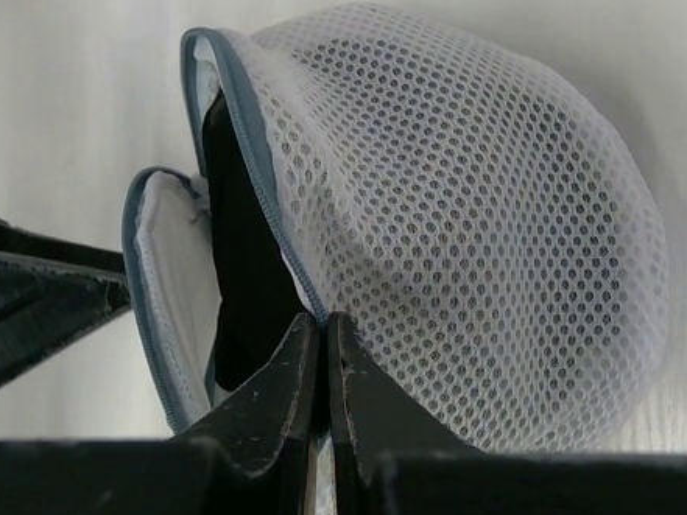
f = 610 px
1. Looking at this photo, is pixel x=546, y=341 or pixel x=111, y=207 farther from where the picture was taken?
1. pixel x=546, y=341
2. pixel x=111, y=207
2
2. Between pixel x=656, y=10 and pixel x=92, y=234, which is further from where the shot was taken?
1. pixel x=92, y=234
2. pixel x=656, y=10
1
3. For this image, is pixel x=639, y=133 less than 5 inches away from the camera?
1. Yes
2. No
2
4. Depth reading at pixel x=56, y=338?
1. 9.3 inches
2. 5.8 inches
1
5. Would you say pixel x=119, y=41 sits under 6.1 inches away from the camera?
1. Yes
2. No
2
